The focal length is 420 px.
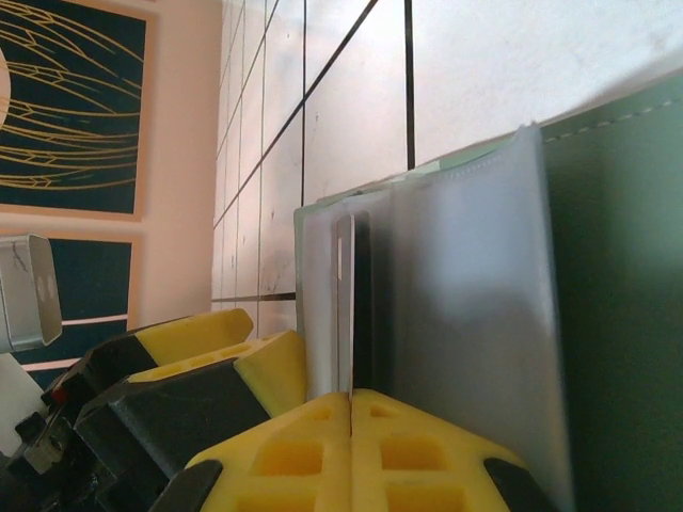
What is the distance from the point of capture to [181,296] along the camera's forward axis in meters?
0.62

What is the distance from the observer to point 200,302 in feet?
2.06

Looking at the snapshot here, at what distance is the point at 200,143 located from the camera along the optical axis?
652 mm

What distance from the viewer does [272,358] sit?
0.15 meters

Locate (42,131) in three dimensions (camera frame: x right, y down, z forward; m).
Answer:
(-0.421, -0.181, 0.587)

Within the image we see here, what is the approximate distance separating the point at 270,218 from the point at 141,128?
0.47 m

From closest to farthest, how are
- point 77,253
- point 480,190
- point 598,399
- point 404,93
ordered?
point 598,399, point 480,190, point 404,93, point 77,253

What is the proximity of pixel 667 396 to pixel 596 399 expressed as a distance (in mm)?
10

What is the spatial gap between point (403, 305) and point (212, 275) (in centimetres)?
51.8

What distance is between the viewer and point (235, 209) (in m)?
0.41

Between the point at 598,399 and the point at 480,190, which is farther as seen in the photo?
the point at 480,190

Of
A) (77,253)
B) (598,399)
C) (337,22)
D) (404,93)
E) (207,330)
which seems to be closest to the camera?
(598,399)

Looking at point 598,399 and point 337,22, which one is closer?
point 598,399

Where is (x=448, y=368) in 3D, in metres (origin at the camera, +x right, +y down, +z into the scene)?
(0.023, 0.023, 0.090)

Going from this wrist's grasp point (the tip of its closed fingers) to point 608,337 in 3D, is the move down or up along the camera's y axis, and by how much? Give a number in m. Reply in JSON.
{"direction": "up", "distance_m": 0.023}

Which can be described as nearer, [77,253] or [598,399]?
[598,399]

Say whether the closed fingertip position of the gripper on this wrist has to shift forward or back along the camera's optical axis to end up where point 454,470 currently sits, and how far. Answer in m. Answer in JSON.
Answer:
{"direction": "back", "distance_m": 0.033}

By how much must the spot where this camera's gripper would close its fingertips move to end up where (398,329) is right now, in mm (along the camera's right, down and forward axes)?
(12, -17, 14)

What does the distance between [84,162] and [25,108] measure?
4.04 inches

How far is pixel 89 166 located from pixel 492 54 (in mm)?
657

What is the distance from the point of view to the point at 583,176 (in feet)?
0.22

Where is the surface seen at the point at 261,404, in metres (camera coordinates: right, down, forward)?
(-0.026, 0.047, 0.137)

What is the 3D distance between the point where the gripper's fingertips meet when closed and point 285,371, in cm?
6.0

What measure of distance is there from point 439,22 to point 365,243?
0.197 feet

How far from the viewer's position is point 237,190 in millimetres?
411

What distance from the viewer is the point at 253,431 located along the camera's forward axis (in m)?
0.07

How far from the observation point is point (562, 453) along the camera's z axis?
0.216ft
